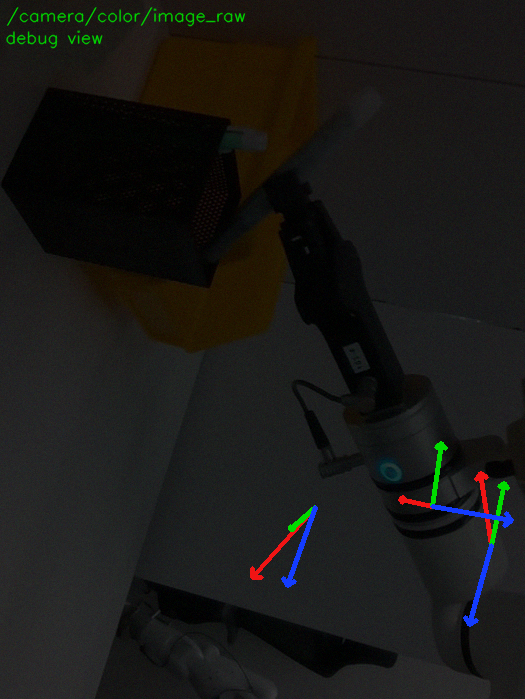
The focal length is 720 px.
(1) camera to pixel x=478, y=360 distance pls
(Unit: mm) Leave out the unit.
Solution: 891
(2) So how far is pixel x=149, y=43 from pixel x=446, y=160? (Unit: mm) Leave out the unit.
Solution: 268
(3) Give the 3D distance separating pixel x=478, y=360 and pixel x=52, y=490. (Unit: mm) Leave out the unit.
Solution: 554
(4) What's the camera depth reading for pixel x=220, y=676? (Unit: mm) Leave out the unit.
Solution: 1896
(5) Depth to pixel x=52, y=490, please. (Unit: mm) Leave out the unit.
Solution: 544
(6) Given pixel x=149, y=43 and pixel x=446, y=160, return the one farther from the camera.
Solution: pixel x=446, y=160
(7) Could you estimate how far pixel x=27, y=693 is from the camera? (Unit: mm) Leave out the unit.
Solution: 582
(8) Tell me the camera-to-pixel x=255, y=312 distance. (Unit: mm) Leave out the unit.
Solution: 607
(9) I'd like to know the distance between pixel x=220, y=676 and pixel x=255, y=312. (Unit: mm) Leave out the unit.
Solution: 1565
